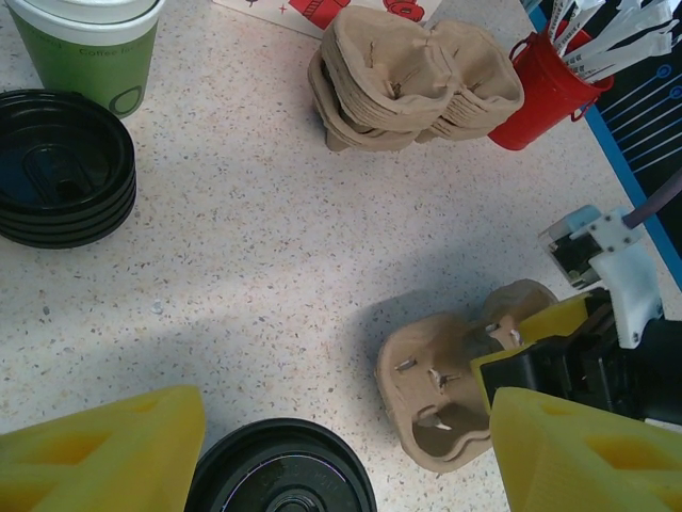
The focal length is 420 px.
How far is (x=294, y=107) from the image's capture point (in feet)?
1.30

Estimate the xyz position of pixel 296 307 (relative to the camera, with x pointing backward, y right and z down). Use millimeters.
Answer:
(-325, -35, 41)

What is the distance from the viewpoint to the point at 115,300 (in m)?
0.27

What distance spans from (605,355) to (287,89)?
34.3cm

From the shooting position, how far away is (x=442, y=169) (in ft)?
1.49

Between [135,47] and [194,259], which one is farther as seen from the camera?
[194,259]

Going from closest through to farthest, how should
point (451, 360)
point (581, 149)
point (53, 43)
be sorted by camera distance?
point (53, 43), point (451, 360), point (581, 149)

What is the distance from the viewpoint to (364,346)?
337 millimetres

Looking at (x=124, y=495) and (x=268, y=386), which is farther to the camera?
(x=268, y=386)

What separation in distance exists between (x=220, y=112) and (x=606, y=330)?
33.1cm

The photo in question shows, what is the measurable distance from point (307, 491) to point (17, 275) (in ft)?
0.73

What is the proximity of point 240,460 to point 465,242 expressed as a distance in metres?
0.33

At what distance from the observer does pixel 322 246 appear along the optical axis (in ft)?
1.16

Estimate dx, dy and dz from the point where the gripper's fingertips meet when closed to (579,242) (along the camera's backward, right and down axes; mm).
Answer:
(-135, 131, -41)

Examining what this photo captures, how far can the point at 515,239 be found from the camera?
1.517 ft

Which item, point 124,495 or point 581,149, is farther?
point 581,149

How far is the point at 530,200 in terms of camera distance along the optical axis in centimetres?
49.9

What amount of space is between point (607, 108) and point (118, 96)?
71.0 cm

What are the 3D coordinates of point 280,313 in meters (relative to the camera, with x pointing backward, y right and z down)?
(-0.318, -0.046, 0.044)

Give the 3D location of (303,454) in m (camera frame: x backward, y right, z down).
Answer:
(-0.174, -0.016, 0.084)

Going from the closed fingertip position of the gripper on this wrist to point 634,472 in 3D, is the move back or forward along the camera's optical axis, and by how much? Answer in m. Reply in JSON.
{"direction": "back", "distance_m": 0.035}

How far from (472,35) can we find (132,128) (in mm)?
333

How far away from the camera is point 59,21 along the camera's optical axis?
0.688 feet

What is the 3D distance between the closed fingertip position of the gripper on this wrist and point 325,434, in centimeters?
10.6

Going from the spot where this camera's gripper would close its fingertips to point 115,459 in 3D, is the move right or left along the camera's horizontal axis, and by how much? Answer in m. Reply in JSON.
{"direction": "left", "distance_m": 0.035}

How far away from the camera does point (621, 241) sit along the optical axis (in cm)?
22.7

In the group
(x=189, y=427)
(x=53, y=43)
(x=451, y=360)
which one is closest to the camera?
(x=189, y=427)
